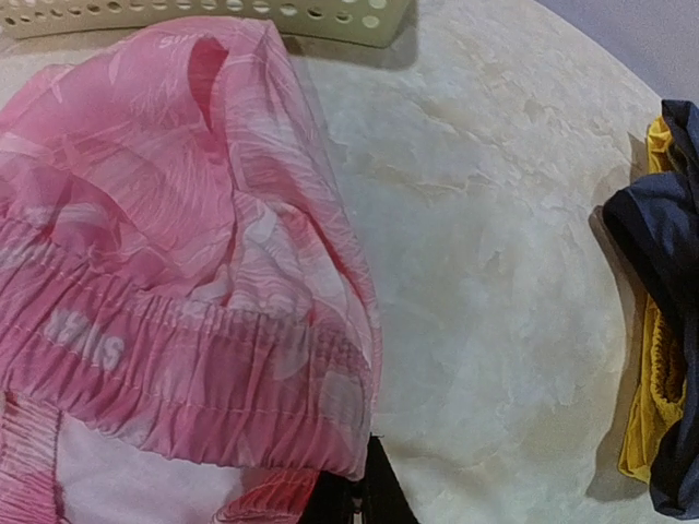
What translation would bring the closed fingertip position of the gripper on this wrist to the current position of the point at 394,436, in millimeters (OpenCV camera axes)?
(19, 27, 63)

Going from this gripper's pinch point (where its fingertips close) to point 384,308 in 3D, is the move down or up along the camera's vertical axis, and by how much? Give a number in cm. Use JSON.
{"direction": "up", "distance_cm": 3.1}

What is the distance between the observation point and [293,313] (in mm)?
122

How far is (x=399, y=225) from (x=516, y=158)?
0.291ft

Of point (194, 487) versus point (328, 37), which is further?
point (328, 37)

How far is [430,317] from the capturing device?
17.1 centimetres

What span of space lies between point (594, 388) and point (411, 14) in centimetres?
26.4

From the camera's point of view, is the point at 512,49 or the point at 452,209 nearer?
the point at 452,209

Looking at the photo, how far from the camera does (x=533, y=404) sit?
172 millimetres

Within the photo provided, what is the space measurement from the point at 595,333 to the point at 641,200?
0.085 metres

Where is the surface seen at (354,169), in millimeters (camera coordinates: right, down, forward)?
(2, -44, 178)

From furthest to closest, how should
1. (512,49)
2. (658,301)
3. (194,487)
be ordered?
(512,49), (658,301), (194,487)

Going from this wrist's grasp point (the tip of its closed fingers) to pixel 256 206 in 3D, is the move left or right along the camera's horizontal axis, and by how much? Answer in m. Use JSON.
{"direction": "left", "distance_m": 0.035}

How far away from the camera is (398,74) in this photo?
0.642 feet

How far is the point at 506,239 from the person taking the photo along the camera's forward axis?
0.613ft

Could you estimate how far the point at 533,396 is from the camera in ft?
0.566

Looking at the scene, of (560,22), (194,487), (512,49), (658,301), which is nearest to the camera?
(194,487)

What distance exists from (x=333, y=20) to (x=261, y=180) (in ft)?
0.364

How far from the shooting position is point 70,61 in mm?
160

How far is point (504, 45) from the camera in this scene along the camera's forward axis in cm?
22.1

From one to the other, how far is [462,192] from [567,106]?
12.7cm

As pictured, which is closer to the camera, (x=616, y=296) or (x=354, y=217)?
(x=354, y=217)

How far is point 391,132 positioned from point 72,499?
24.8 centimetres

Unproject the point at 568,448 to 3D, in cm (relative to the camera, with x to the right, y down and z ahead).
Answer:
(12.5, 10.8, 17.1)

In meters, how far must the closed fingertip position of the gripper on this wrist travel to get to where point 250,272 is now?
0.067

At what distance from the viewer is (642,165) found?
22.9cm

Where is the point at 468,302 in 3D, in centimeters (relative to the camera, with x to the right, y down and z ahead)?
(5.7, 2.1, 17.6)
